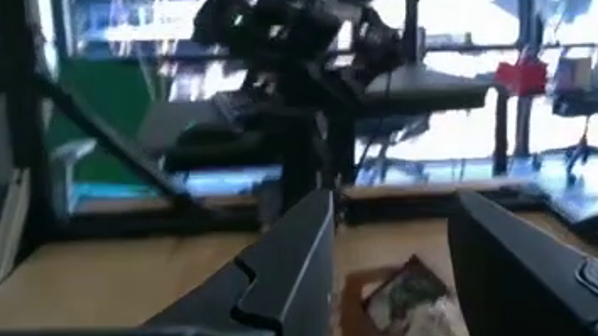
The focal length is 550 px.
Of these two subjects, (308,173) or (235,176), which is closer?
(308,173)

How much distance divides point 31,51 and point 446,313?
599mm

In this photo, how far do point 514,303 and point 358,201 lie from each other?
2.491ft

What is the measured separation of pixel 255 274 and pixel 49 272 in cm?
70.3

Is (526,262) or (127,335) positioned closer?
(127,335)

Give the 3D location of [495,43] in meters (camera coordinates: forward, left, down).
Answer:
(3.647, -1.367, -0.864)

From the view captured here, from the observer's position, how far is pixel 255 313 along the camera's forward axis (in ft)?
0.206

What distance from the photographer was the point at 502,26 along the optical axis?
11.844 ft

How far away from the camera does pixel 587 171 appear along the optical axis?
358.3 cm

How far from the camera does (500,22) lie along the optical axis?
11.829 ft

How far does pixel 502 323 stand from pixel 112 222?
2.556ft

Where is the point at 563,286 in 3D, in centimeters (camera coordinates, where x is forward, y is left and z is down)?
(6.6, -3.2, 1.5)

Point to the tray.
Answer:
(407,303)

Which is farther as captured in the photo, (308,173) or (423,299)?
(308,173)

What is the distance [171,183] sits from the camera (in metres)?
0.785

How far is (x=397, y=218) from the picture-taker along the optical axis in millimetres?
804

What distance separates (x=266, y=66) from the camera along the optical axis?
2.056 ft

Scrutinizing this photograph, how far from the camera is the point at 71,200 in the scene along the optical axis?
855mm
